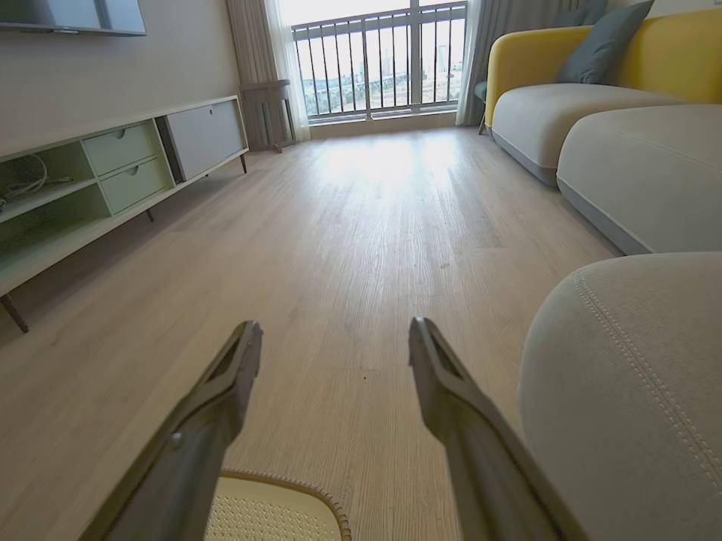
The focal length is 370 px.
Operator: The low TV cabinet near x=40, y=196 is it farther from camera than the seat near x=649, y=390? Return a boolean.
Robot: True
Operator: Please tell me the depth of pixel x=693, y=179 as seen from the camera. A rough figure will do.
Robot: 82 centimeters
Operator: Pixel x=341, y=245 is less than 230 centimeters from camera, true? Return a boolean.
Robot: True
Operator: the depth at pixel x=356, y=163? A rough figure will do.
Robot: 258 centimeters
Operator: Depth ordering question: pixel x=288, y=431 in front of pixel x=352, y=99 relative to the camera? Return a boolean.
Robot: True
